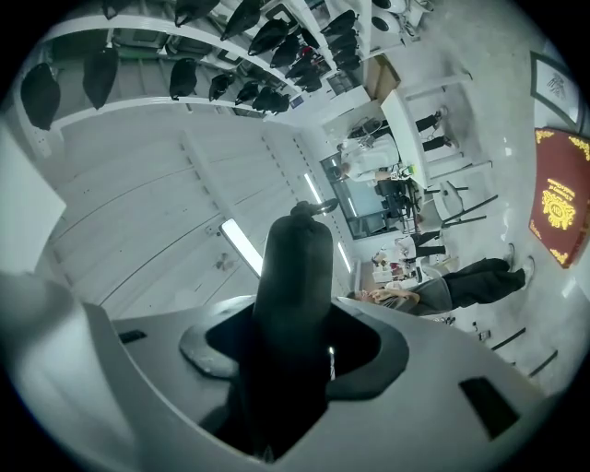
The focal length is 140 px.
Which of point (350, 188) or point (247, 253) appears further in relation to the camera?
point (350, 188)

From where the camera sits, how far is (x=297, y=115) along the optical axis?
11.918 ft

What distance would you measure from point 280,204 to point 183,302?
91.35 inches

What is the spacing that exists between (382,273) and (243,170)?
5245 mm

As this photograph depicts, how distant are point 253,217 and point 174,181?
1.233 m

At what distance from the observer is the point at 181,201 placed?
52.70 inches

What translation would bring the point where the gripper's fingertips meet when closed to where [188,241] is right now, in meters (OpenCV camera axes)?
(-1.169, 0.073, 1.226)

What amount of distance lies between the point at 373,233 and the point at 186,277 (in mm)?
5941

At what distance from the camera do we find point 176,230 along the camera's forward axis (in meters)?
1.249

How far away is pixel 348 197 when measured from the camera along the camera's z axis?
493.0 centimetres

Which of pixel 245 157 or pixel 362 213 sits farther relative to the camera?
pixel 362 213

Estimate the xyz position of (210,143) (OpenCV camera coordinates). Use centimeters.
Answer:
(-130.2, -136.9, 177.0)

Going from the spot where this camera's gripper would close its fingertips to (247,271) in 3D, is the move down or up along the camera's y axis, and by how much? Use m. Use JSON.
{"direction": "down", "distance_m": 0.521}

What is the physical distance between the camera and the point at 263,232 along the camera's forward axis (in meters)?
2.272

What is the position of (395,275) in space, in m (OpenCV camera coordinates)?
(3.515, 1.547, 4.089)

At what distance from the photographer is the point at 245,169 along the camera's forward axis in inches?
89.01

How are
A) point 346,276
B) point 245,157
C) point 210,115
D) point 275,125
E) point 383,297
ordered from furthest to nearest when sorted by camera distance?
point 346,276
point 275,125
point 245,157
point 210,115
point 383,297

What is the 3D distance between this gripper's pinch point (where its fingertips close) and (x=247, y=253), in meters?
1.502

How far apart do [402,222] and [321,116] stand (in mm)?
4296

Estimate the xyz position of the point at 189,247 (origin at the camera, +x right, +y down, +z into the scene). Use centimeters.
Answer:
(-116.2, 18.7, 132.8)

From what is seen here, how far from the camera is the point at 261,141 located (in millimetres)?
2795

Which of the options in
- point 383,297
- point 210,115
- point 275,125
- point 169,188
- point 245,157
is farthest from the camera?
point 275,125

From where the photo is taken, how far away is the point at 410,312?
0.696m

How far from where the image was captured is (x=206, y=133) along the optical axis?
1693 mm

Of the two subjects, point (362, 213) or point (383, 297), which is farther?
point (362, 213)

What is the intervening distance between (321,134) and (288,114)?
1.293 meters

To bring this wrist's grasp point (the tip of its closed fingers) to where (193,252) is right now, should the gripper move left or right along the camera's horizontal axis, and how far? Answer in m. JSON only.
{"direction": "left", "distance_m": 1.123}
